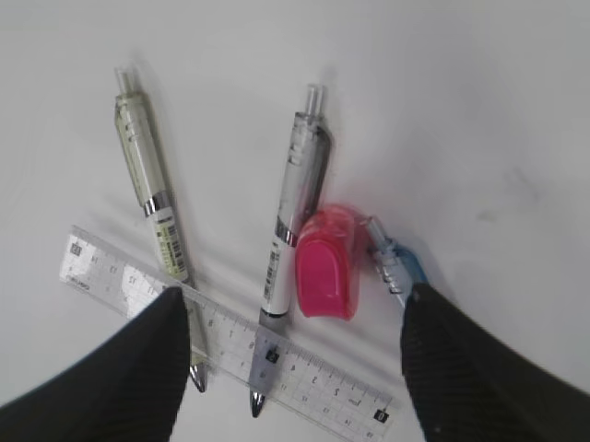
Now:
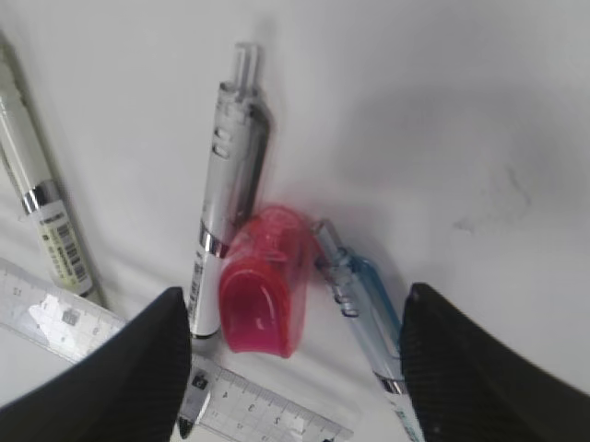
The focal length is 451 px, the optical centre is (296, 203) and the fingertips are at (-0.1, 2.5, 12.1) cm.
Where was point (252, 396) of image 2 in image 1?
[315, 368]
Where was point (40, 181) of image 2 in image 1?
[158, 191]
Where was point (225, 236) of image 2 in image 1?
[295, 228]
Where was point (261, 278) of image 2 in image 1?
[329, 247]
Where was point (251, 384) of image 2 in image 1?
[314, 357]
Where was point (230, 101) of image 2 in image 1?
[302, 124]
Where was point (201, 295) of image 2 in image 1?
[276, 278]
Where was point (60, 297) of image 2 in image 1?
[165, 283]
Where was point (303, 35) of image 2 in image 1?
[356, 76]
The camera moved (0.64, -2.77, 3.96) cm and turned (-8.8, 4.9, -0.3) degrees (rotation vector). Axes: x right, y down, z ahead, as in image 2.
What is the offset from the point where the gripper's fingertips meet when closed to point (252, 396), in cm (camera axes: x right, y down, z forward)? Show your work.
Match in image 1: (315, 368)
Lens distortion: small
Corrected for the turn = (315, 368) rotated by (8.8, -4.9, 0.3) degrees = (276, 293)
Shift in y = 293 − 396 = -103 px
Pixels from centre = 293 − 203 = 90 px
Depth = (focal length × move down − pixels from centre × move ahead) ÷ shift = (451 × (-2.77) − 90 × 3.96) ÷ (-103) = (-1249.27 − 356.4) ÷ (-103) = -1605.67 ÷ (-103) = 15.6 cm
Right of the camera = (x − centre x) × depth ÷ focal length = (252 − 296) × 15.6 ÷ 451 = -1.5 cm
Down from the camera = (y − centre y) × depth ÷ focal length = (396 − 203) × 15.6 ÷ 451 = 6.7 cm
Offset = (right, down, depth) − fingertips = (-1.5, 6.7, 15.6) − (-0.1, 2.5, 12.1) = (-1.4, 4.2, 3.5) cm
Between the fingers? no
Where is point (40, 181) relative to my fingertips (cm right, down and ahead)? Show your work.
Match in image 1: (158, 191)
Lens distortion: small
Corrected for the turn = (158, 191) rotated by (8.8, -4.9, 0.3) degrees = (112, 118)
Shift in x = 112 − 40 = 72 px
Pixels from centre = 112 − 296 = -184 px
Depth = (focal length × move right − pixels from centre × move ahead) ÷ shift = (451 × 0.64 − (-184) × 3.96) ÷ 72 = (288.64 − (-728.64)) ÷ 72 = 1017.28 ÷ 72 = 14.1 cm
Right of the camera = (x − centre x) × depth ÷ focal length = (40 − 296) × 14.1 ÷ 451 = -8.0 cm
Down from the camera = (y − centre y) × depth ÷ focal length = (181 − 203) × 14.1 ÷ 451 = -0.7 cm
Offset = (right, down, depth) − fingertips = (-8.0, -0.7, 14.1) − (-0.1, 2.5, 12.1) = (-7.9, -3.2, 2.0) cm
Between the fingers? no
